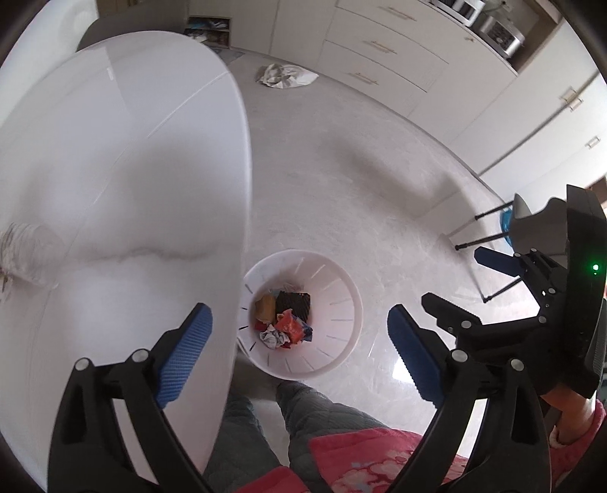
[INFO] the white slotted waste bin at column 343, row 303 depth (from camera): 49 centimetres
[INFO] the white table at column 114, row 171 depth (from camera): 20 centimetres
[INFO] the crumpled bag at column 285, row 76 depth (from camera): 121 centimetres
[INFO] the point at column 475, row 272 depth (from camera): 117 centimetres
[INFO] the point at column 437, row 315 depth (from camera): 14 centimetres
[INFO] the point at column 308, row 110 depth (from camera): 123 centimetres
